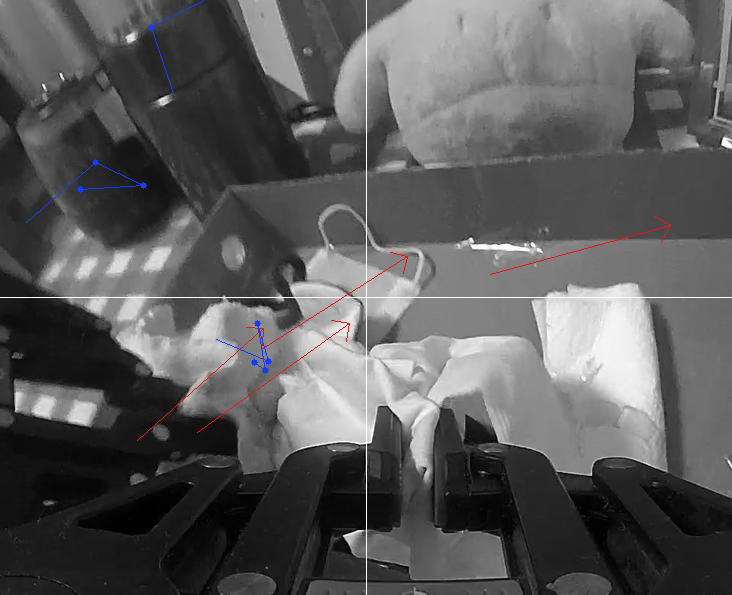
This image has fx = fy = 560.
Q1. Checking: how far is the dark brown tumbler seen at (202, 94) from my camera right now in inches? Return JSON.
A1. {"estimate_in": 15.3}

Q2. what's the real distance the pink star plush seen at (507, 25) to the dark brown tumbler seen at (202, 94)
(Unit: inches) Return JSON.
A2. {"estimate_in": 8.8}

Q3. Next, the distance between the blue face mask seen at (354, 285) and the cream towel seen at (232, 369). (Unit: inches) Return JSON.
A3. {"estimate_in": 5.8}

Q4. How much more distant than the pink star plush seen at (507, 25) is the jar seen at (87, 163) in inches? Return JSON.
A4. {"estimate_in": 8.1}

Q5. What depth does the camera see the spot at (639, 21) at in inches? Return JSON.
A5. {"estimate_in": 11.7}

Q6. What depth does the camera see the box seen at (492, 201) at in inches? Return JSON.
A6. {"estimate_in": 12.6}

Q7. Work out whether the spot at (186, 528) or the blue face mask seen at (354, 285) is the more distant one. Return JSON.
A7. {"estimate": "blue face mask seen at (354, 285)"}

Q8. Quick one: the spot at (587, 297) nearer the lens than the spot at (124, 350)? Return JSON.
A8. {"estimate": false}

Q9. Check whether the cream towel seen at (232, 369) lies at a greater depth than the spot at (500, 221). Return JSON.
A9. {"estimate": false}

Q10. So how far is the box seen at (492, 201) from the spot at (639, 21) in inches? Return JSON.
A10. {"estimate_in": 6.0}

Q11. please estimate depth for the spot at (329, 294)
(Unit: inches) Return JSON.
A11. {"estimate_in": 13.1}

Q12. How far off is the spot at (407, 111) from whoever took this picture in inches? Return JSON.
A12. {"estimate_in": 13.8}

